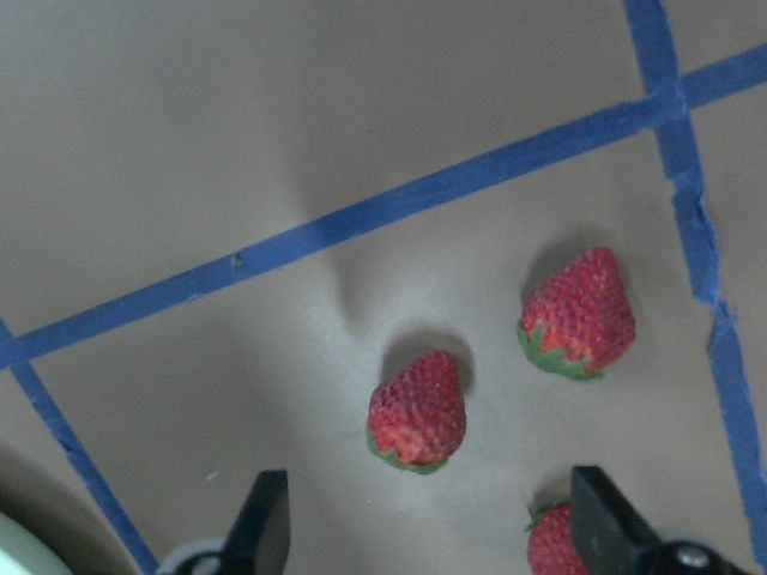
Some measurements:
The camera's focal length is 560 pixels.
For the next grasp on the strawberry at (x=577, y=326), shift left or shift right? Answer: right
